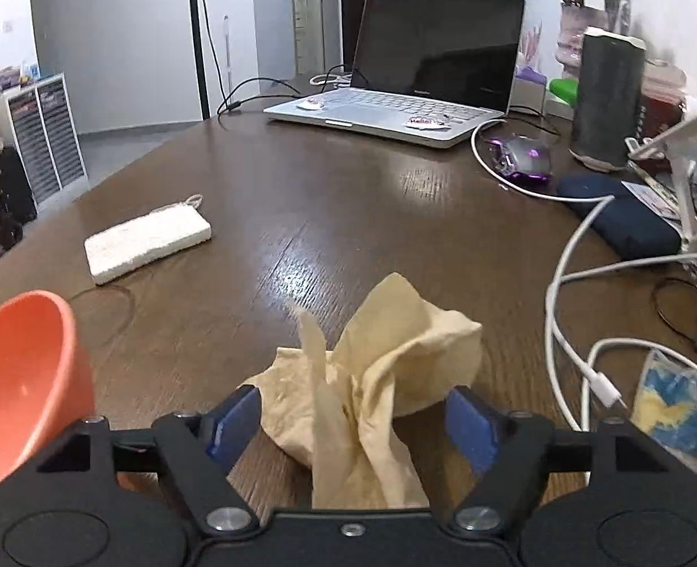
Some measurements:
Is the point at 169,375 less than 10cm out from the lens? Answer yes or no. no
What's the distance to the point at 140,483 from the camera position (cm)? 13.9cm
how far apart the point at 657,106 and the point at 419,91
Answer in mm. 395mm
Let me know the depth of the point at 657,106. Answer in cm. 39.3cm
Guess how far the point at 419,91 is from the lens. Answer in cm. 66.9cm
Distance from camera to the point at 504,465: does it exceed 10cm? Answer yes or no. no
